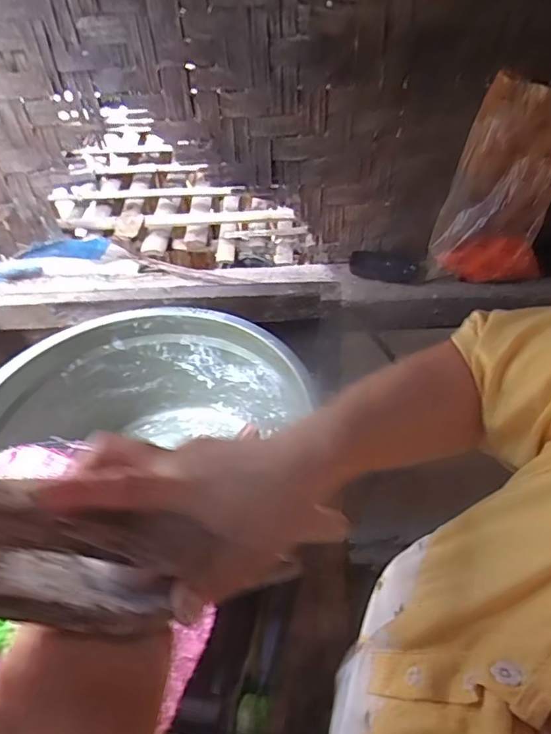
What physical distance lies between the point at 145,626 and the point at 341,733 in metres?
0.210

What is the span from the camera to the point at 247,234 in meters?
0.964

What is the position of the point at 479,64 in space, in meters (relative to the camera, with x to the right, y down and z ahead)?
(0.244, -0.361, 0.640)

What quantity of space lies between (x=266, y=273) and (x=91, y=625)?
0.731m

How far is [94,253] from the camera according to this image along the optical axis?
92.7 centimetres

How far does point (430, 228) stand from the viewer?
2.746 ft

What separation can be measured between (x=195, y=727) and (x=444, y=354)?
44.6 cm

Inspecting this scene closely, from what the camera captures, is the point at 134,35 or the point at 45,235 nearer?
the point at 134,35

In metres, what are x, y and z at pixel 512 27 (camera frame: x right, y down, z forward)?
(0.267, -0.380, 0.604)

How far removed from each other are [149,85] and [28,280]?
1.309 feet

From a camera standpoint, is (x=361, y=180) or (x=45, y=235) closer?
(x=361, y=180)

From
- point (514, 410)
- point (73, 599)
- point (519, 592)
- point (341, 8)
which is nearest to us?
point (73, 599)

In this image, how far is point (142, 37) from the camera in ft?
2.229

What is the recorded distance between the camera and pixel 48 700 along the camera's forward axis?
22.3 cm

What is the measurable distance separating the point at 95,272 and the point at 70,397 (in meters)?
0.269

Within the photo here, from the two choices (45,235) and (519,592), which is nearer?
(519,592)

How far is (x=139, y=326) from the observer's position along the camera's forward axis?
0.726m

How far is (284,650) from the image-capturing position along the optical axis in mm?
541

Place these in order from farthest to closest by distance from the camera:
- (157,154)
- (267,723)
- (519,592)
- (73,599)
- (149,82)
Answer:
(157,154) > (149,82) > (267,723) > (519,592) > (73,599)

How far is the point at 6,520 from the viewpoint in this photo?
0.199m

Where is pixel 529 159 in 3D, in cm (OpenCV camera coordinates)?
(32.9, -26.7, 68.4)

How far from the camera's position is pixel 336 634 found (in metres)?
0.582

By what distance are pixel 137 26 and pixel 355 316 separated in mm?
478
